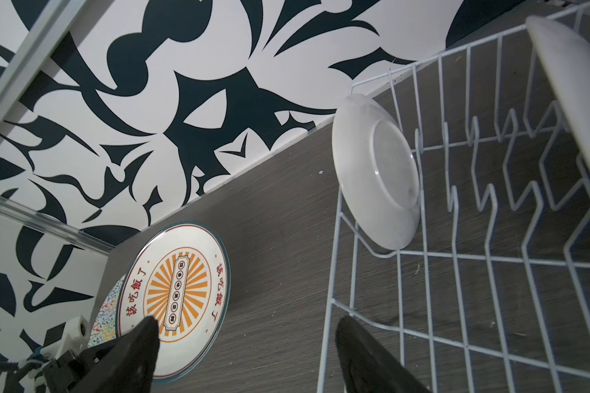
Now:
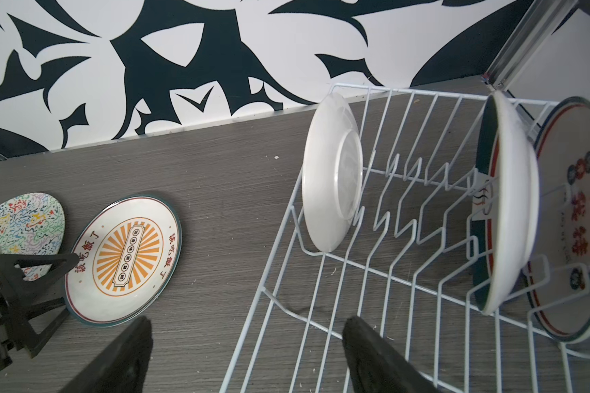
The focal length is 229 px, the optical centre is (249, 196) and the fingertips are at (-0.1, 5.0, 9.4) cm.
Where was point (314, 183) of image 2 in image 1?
[354, 185]
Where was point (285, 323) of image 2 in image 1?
[377, 337]
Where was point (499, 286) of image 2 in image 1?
out of view
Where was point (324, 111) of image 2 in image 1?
[345, 115]
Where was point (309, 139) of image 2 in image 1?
[334, 147]
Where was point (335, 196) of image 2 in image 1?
[383, 190]
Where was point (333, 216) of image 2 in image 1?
[390, 210]
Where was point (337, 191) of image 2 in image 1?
[383, 185]
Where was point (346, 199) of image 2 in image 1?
[403, 188]
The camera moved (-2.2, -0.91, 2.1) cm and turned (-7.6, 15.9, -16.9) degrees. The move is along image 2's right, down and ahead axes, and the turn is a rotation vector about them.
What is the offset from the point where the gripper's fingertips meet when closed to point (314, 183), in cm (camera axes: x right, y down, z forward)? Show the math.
Same point in image 1: (354, 185)
Lens distortion: small
Without the rotation = (354, 185) rotated by (7.6, -15.9, 16.9) degrees = (288, 177)
Parallax in x = 288 − 314 = -26 px
Pixels from centre = 288 − 249 = 39 px
Depth = (focal length × move right − pixels from centre × move ahead) ÷ parallax = (229 × (-2.2) − 39 × 2.1) ÷ (-26) = (-503.8 − 81.9) ÷ (-26) = -585.7 ÷ (-26) = 22.5 cm
Right of the camera = (x − centre x) × depth ÷ focal length = (314 − 249) × 22.5 ÷ 229 = 6.4 cm
Down from the camera = (y − centre y) × depth ÷ focal length = (183 − 196) × 22.5 ÷ 229 = -1.3 cm
From the fingertips = (right, down, depth) − fingertips = (6.4, -1.3, 22.5) − (-0.1, 5.0, 9.4) = (6.5, -6.3, 13.1) cm
If I closed now, would that point be between the fingertips? no
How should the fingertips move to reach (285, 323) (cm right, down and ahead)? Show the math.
Same point in image 1: (377, 337)
Lens distortion: small, but non-square pixels can throw off triangulation
Depth by eye ≈ 29.4 cm
Right of the camera ≈ 4.7 cm
Down from the camera ≈ 15.2 cm
From the fingertips = (right, down, depth) − fingertips = (4.7, 15.2, 29.4) − (-0.1, 5.0, 9.4) = (4.8, 10.2, 20.0) cm
If I closed now, would that point be between the fingertips? no
